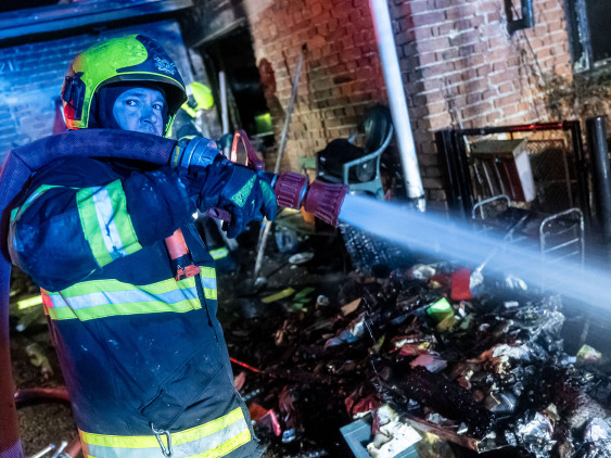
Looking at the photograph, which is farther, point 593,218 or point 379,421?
point 593,218

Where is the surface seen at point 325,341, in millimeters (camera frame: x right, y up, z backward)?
(174, -1029, -4375)

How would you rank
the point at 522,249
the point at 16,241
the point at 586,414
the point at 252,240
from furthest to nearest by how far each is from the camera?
1. the point at 252,240
2. the point at 522,249
3. the point at 586,414
4. the point at 16,241

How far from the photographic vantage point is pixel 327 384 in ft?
12.5

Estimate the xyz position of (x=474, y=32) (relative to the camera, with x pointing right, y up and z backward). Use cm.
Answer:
(185, 216, -534)

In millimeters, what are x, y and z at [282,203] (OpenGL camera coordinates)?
(-88, 97, -1811)

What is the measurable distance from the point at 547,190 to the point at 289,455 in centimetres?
386

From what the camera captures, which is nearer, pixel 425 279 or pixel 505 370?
pixel 505 370

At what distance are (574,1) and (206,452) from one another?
6.84 m

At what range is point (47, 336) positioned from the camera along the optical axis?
17.9ft

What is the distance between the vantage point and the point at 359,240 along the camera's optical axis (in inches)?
221

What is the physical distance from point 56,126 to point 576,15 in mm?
6551

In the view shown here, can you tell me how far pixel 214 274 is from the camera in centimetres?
200

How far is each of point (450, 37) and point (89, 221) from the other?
4.89 metres

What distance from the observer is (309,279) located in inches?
238

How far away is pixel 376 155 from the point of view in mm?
5369

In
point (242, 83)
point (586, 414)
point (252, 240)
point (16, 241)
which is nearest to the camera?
point (16, 241)

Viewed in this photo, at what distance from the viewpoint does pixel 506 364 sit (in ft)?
11.4

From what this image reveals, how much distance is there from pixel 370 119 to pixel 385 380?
3.16 metres

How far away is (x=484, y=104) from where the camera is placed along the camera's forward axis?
552cm

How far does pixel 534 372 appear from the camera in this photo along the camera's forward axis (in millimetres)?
3471

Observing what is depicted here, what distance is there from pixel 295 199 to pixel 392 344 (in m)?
2.59
